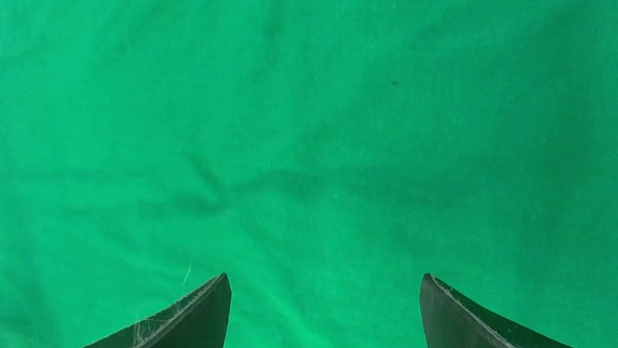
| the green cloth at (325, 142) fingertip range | 3.5 inches |
